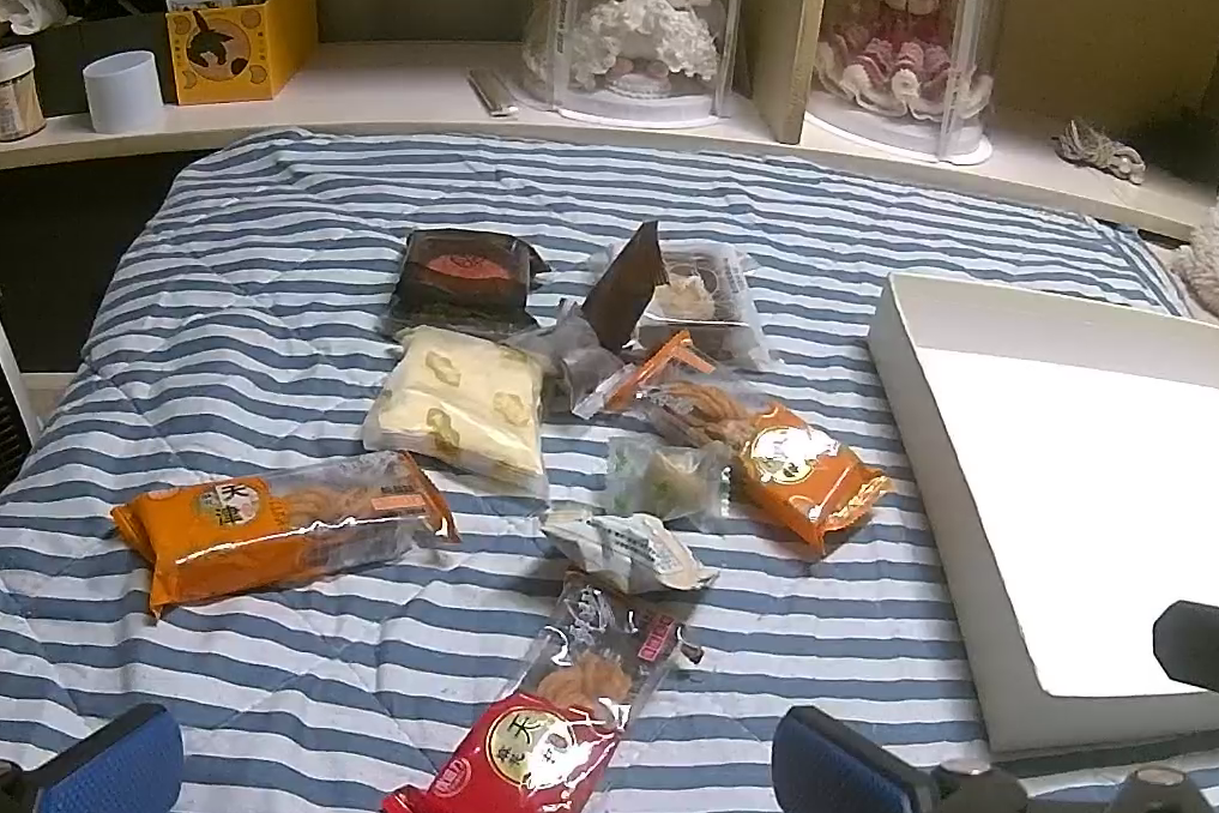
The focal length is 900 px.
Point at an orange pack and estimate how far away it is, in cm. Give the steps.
Location: (281, 534)
Endpoints: (139, 558), (436, 489)
Size in the image = √((436 − 139)² + (558 − 489)²) = 305 px
Real size ≈ 12.7 cm
Depth = focal length × real size / size in the image = 900 × 12.7 / 305 = 37.5 cm
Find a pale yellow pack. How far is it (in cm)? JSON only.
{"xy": [463, 416], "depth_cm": 40.4}
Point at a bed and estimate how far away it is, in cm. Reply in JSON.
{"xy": [288, 300], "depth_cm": 49.2}
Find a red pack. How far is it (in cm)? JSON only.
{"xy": [541, 758], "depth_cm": 29.2}
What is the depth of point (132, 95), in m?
0.669
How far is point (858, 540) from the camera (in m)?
0.404
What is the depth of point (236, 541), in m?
0.337
